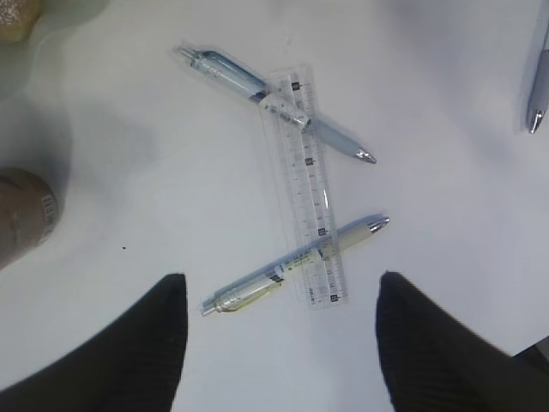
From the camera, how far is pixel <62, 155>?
0.280 metres
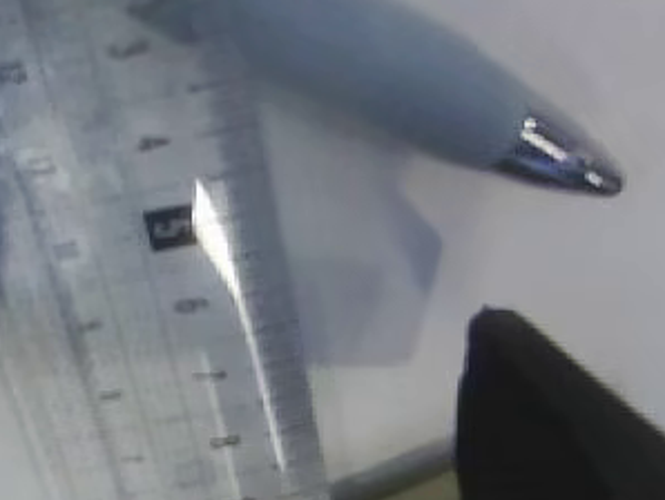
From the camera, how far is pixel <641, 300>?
0.134 metres
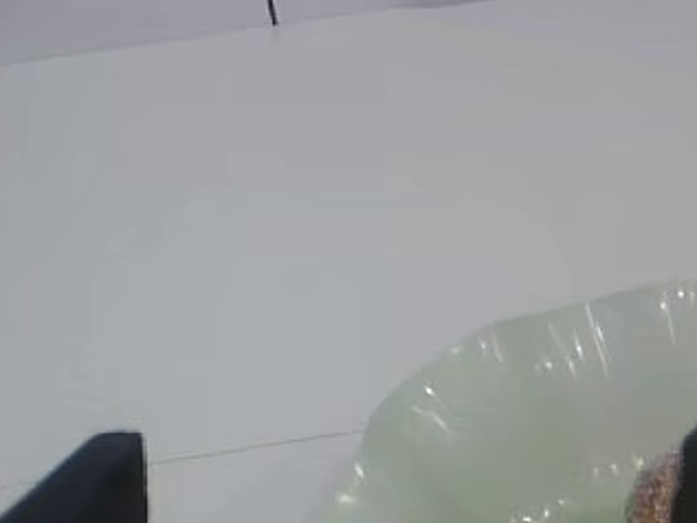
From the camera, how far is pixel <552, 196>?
0.592 metres
